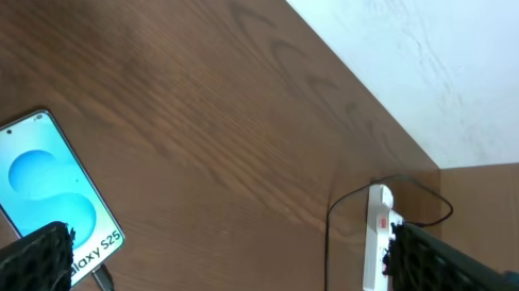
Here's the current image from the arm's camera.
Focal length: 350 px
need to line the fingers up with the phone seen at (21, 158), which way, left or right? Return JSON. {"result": "left"}
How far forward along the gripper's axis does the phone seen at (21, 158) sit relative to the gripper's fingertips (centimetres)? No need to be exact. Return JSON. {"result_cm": 17}
